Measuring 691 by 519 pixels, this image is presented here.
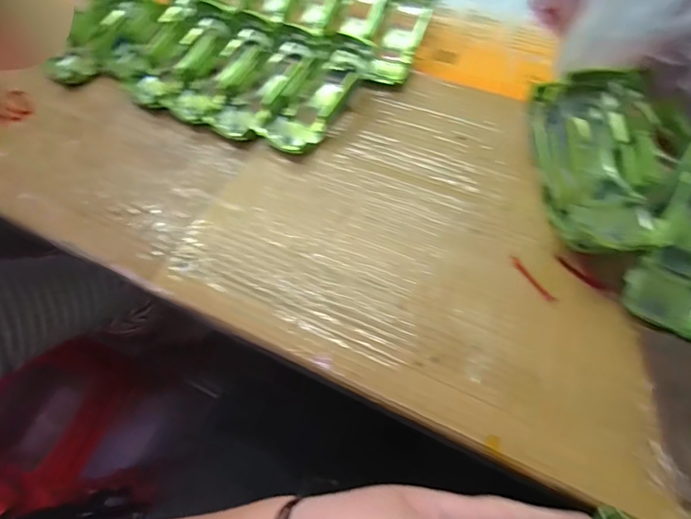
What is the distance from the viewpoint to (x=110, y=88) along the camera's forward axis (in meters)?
0.454

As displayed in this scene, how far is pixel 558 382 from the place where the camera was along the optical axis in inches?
10.86

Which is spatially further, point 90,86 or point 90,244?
point 90,86

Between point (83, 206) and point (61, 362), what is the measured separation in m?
1.274

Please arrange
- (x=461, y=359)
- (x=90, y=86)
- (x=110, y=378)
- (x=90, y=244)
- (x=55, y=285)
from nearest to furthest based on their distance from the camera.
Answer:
1. (x=461, y=359)
2. (x=90, y=244)
3. (x=90, y=86)
4. (x=55, y=285)
5. (x=110, y=378)

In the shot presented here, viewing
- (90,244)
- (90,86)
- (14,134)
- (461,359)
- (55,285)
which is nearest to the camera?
(461,359)

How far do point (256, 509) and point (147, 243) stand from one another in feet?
0.699

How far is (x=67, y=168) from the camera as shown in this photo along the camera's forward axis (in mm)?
389

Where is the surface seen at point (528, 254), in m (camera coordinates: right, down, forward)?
(0.139, -0.004, 0.323)

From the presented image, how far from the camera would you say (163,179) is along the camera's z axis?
0.375 meters

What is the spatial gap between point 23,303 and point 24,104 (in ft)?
1.104

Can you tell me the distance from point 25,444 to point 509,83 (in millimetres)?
1604

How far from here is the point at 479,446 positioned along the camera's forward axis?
260 mm

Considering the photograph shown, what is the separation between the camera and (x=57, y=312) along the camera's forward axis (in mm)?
687

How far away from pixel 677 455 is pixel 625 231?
138 mm

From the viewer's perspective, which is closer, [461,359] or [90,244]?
[461,359]

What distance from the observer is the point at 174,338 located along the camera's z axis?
1.084m

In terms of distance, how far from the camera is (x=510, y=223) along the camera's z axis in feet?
1.104

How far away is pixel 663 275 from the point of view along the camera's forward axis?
0.957ft

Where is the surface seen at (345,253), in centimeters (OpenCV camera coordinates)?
(0.0, -0.5, 33.2)

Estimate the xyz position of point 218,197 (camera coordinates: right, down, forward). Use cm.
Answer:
(-11.0, -5.3, 36.8)

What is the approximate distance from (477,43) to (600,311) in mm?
314
